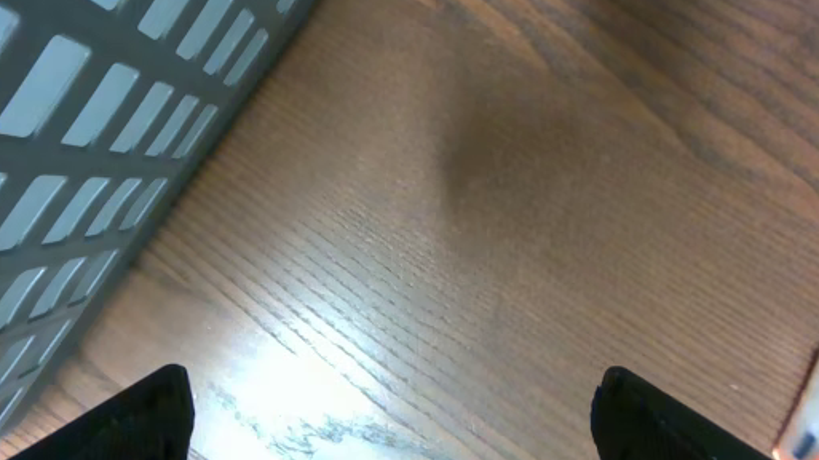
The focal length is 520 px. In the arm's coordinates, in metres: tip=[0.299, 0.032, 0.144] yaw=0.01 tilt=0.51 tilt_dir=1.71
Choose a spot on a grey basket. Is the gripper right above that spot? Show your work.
Grey basket: at (82, 39)
Going straight down, the gripper lands at: (407, 298)
Gap right in the picture ≈ -0.072 m
Gap up in the picture ≈ 0.074 m
Picture right, in the arm's axes = (cos(yaw), sin(yaw)) = (cos(0.01), sin(0.01)) = (1.000, 0.010)
Picture up, in the arm's axes = (-sin(yaw), cos(yaw)) = (-0.010, 1.000)
Move = gap right * picture right + gap up * picture up = -0.072 * (1.000, 0.010) + 0.074 * (-0.010, 1.000) = (-0.073, 0.073) m
New position = tip + move = (0.299, 0.032) + (-0.073, 0.073) = (0.226, 0.105) m
Distance to move = sqrt((-0.073)^2 + 0.073^2) = 0.103 m
Lined up (within 0.02 m)? 0.103 >= 0.02, so no
